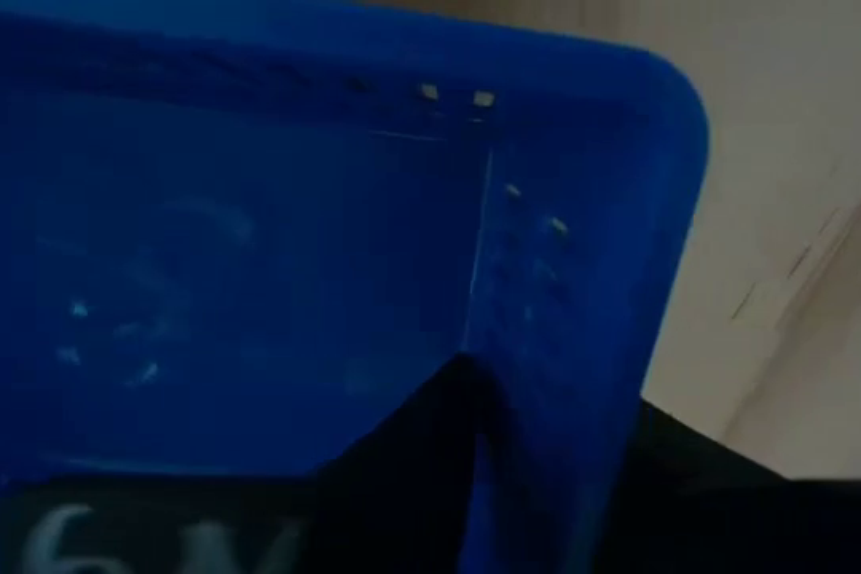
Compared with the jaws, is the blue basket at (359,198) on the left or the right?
The blue basket at (359,198)? left.
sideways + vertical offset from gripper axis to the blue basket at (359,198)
Shift 3.9cm left and 3.3cm up.
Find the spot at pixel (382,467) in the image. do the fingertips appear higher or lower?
The fingertips are higher in the image.
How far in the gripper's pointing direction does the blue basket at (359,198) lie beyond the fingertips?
Around 3.4cm to go.
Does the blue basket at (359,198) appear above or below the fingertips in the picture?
In the picture, the blue basket at (359,198) is above the fingertips.
